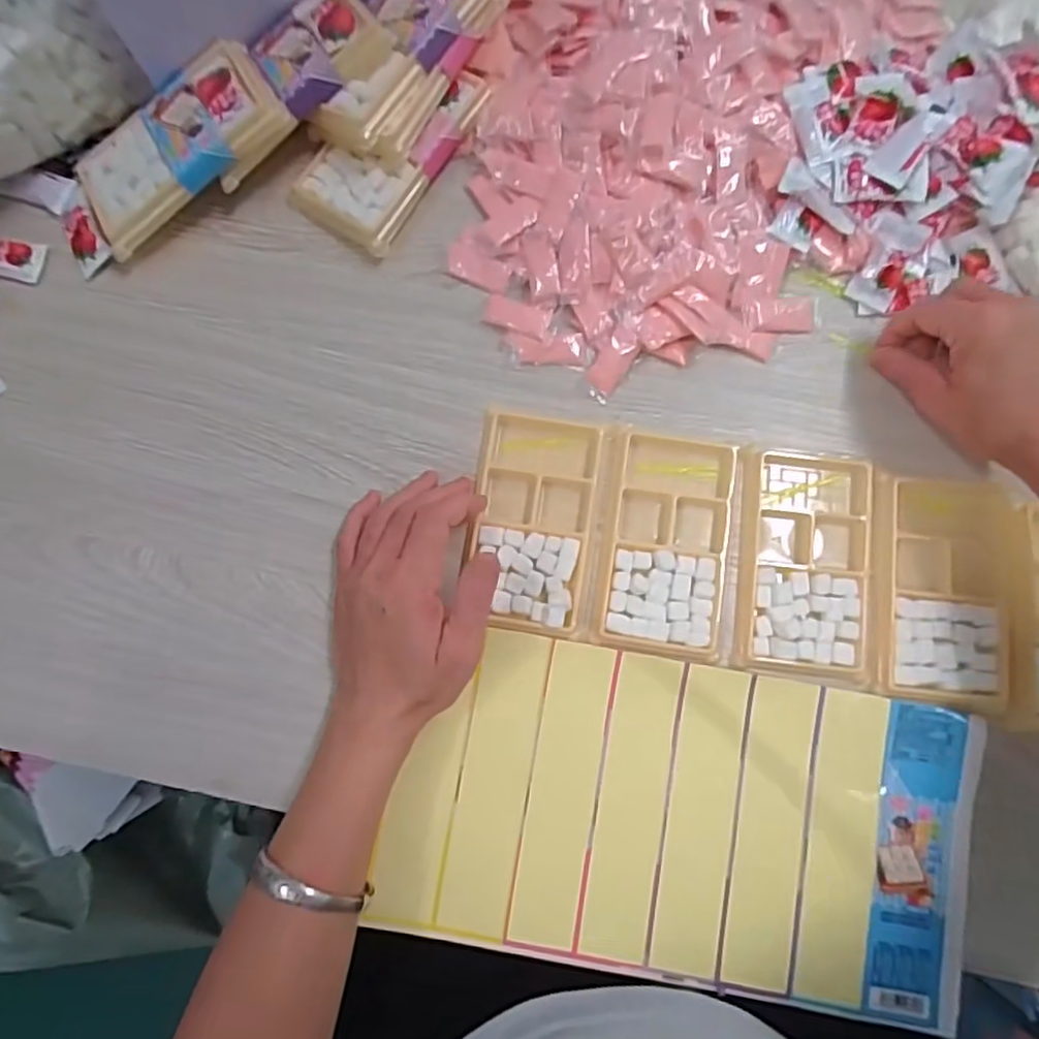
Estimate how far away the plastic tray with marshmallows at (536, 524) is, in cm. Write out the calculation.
Edge pixels: (546, 418), (518, 629)
Real size ≈ 13.0 cm
Apparent size = √((546 − 518)² + (629 − 418)²) = 213 px
Focal length ≈ 650 px
Distance = focal length × real size ÷ apparent size = 650 × 13.0 ÷ 213 = 39.7 cm
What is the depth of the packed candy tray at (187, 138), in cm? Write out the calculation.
Edge pixels: (98, 227), (265, 80)
Real size ≈ 13.9 cm
Apparent size = √((265 − 98)² + (227 − 80)²) = 222 px
Distance = focal length × real size ÷ apparent size = 650 × 13.9 ÷ 222 = 40.7 cm
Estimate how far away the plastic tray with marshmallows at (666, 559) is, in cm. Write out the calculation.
Edge pixels: (679, 439), (655, 654)
Real size ≈ 13.1 cm
Apparent size = √((679 − 655)² + (654 − 439)²) = 216 px
Distance = focal length × real size ÷ apparent size = 650 × 13.1 ÷ 216 = 39.4 cm
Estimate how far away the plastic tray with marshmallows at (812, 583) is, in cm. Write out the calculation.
Edge pixels: (806, 454), (803, 676)
Real size ≈ 13.4 cm
Apparent size = √((806 − 803)² + (676 − 454)²) = 222 px
Distance = focal length × real size ÷ apparent size = 650 × 13.4 ÷ 222 = 39.2 cm
